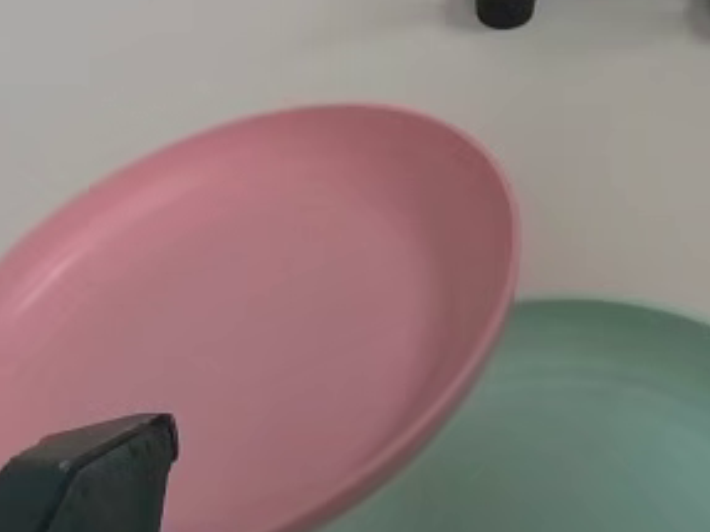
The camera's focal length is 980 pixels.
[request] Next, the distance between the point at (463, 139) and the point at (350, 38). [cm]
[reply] 11.3 centimeters
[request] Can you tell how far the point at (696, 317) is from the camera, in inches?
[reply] 10.6 inches
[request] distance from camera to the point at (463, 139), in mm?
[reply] 310 millimeters
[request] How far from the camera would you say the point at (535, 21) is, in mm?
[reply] 391 millimeters
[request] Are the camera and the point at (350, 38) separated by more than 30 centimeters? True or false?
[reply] True
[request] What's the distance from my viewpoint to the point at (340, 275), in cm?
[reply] 31.7 centimeters
